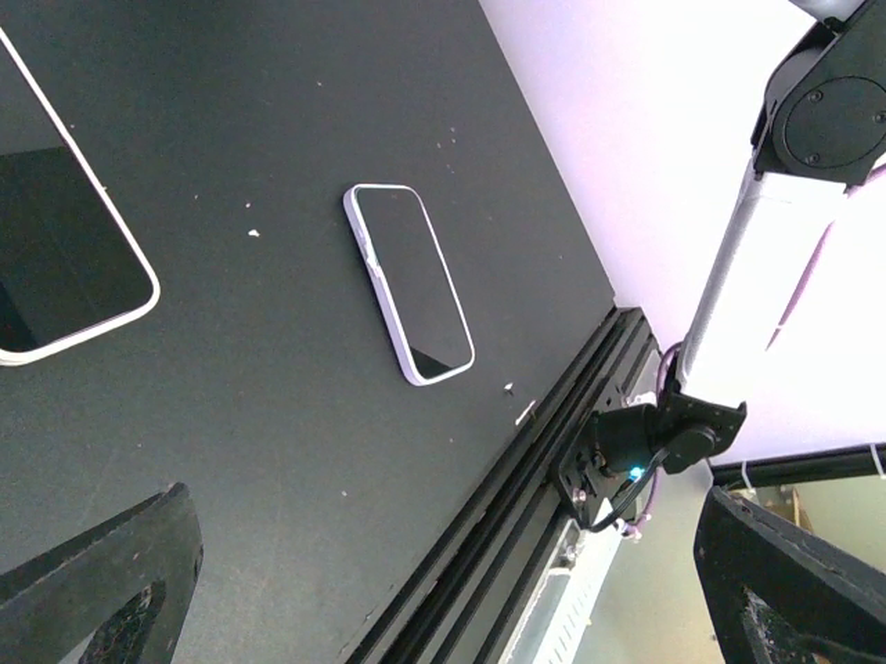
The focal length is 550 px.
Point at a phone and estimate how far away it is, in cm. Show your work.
Pixel: (389, 217)
Endpoints: (377, 184), (445, 378)
Size in pixels = sqrt((445 - 377)^2 + (378 - 184)^2) = 206 px
Physical size ≈ 15.3 cm
Depth = focal length * physical size / size in pixels = 550 * 15.3 / 206 = 40.8 cm
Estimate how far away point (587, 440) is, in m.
0.531
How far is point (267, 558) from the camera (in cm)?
27.2
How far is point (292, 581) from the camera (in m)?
0.278
